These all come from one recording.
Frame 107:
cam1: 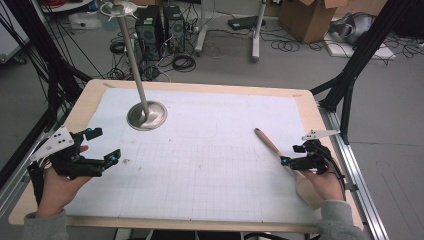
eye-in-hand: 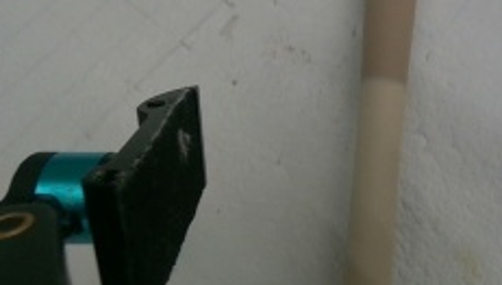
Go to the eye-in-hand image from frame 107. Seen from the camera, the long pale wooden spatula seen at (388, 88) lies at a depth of 14.3 cm.
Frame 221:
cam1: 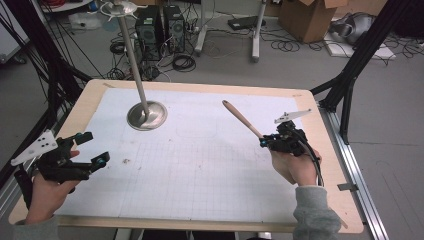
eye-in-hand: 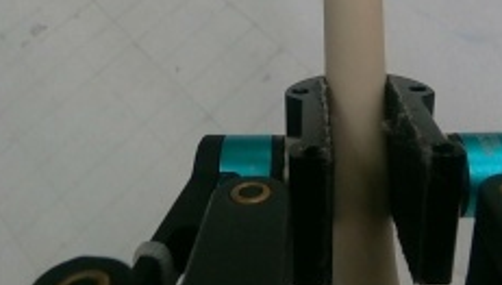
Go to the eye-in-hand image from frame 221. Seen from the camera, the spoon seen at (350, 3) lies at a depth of 9.5 cm.
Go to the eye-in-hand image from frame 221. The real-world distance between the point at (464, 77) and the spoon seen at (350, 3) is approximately 12.7 cm.
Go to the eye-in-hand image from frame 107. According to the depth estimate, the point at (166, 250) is 8.5 cm from the camera.
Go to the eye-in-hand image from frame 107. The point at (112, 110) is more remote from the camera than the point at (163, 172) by 9.0 cm.
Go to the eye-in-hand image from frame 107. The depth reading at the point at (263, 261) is 14.5 cm.
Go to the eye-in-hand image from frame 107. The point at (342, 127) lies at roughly 15.3 cm from the camera.
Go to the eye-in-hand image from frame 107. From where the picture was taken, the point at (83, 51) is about 18.6 cm away.
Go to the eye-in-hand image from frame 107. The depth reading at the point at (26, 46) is 19.2 cm.
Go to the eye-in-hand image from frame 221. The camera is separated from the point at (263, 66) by 22.0 cm.
